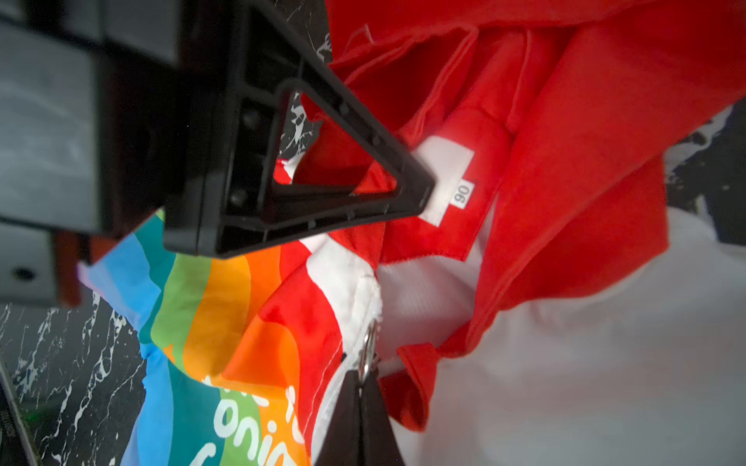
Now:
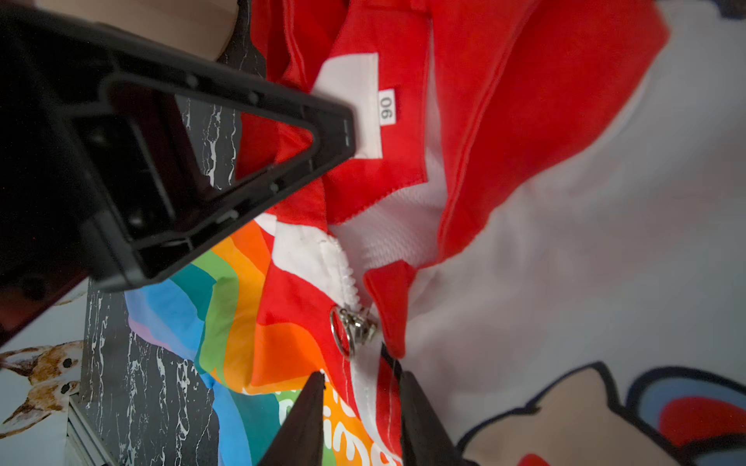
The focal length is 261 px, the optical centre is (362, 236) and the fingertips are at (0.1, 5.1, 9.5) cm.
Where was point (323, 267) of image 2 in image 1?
[350, 298]
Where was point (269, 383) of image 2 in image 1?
[238, 380]
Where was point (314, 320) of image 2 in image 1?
[311, 339]
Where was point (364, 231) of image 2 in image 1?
[400, 279]
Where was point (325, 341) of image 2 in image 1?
[310, 362]
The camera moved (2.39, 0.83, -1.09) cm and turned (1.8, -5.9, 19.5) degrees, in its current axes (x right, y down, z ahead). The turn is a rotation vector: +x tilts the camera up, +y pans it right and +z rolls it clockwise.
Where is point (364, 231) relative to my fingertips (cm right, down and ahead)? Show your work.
In image 1: (400, 279)
Lens distortion: small
Corrected for the turn = (400, 279) rotated by (-1.8, 5.9, -19.5) degrees = (442, 268)
Disparity in x = 442 - 364 = 78 px
Pixels from centre = 442 - 362 = 80 px
Depth = (focal length × move right - pixels from centre × move ahead) / disparity = (261 × 2.39 - 80 × (-1.09)) / 78 = (623.79 - (-87.2)) / 78 = 710.99 / 78 = 9.1 cm
Right of the camera = (x - centre x) × depth / focal length = (364 - 362) × 9.1 / 261 = 0.1 cm
Down from the camera = (y - centre y) × depth / focal length = (231 - 236) × 9.1 / 261 = -0.2 cm
Offset = (right, down, depth) - fingertips = (0.1, -0.2, 9.1) - (0.1, 5.1, 9.5) = (0.0, -5.3, -0.4) cm
Is that point where the fingertips would close? no
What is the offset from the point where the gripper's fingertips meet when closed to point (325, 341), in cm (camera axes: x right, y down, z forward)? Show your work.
In image 1: (310, 362)
Lens distortion: small
Corrected for the turn = (310, 362) rotated by (-1.8, 5.9, -19.5) degrees = (383, 377)
Disparity in x = 383 - 325 = 58 px
Pixels from centre = 383 - 362 = 21 px
Depth = (focal length × move right - pixels from centre × move ahead) / disparity = (261 × 2.39 - 21 × (-1.09)) / 58 = (623.79 - (-22.89)) / 58 = 646.68 / 58 = 11.1 cm
Right of the camera ≈ -1.6 cm
Down from the camera ≈ 4.2 cm
Offset = (right, down, depth) - fingertips = (-1.6, 4.2, 11.1) - (0.1, 5.1, 9.5) = (-1.7, -0.9, 1.6) cm
Is that point where the fingertips would close? no
